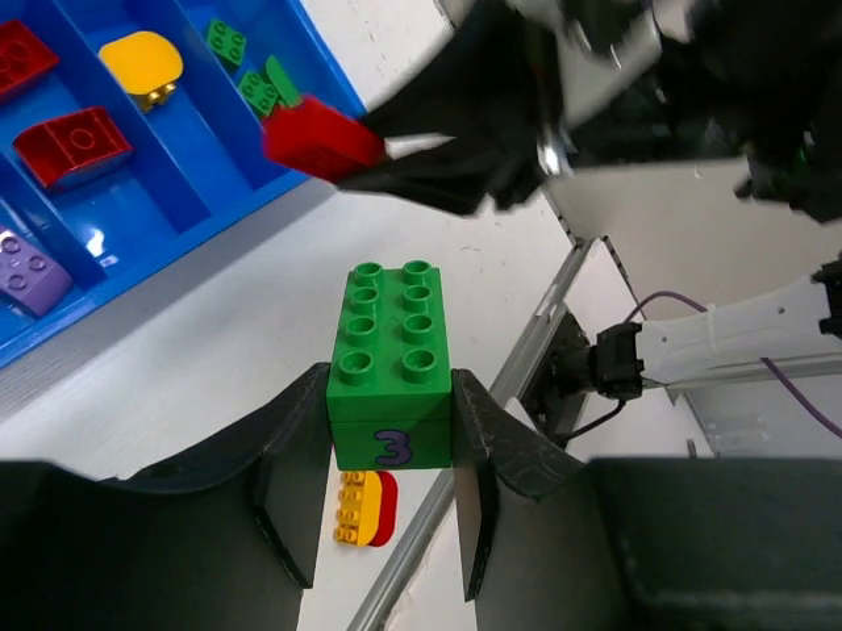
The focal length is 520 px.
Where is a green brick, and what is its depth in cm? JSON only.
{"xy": [390, 368], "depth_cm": 13.5}
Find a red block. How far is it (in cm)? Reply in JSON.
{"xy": [69, 150], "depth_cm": 32.5}
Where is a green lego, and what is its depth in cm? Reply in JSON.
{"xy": [226, 42], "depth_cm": 43.9}
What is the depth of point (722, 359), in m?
0.520
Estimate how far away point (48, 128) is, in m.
0.313
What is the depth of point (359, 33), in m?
0.591
